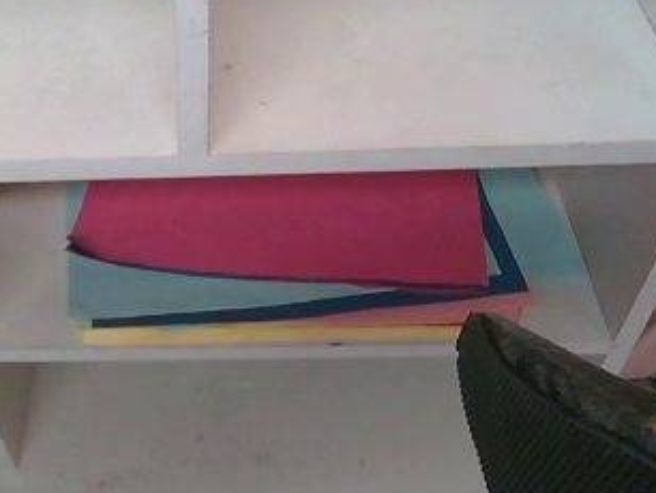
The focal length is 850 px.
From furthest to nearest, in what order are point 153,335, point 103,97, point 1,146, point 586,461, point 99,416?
point 99,416
point 153,335
point 103,97
point 1,146
point 586,461

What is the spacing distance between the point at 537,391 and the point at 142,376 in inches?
17.31

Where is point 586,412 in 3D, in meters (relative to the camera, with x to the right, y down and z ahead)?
(0.031, 0.020, 0.108)

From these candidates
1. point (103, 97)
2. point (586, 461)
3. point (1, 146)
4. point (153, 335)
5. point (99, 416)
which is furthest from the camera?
point (99, 416)

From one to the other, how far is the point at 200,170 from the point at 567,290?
20.7cm

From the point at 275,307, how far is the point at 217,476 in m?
0.14

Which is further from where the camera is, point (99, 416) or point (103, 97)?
point (99, 416)

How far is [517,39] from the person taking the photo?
1.177 ft

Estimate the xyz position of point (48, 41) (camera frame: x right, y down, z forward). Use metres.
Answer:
(-0.120, -0.088, 0.351)

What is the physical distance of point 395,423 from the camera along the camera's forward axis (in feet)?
1.72

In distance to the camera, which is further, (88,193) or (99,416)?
(99,416)

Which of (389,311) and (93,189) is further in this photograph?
(93,189)

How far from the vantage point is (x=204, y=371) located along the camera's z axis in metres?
0.54

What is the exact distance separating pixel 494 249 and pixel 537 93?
4.06 inches

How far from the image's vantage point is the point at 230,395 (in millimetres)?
528

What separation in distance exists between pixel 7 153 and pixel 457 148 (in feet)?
0.55

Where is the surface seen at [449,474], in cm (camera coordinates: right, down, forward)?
(6.7, 13.0, 50.3)

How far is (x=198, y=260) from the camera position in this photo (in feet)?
1.38

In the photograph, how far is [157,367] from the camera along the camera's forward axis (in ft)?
1.76

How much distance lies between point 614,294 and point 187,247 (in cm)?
20.3

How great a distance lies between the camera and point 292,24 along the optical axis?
36.1cm

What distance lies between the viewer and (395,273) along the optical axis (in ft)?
1.35

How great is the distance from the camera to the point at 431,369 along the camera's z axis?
54.9 cm
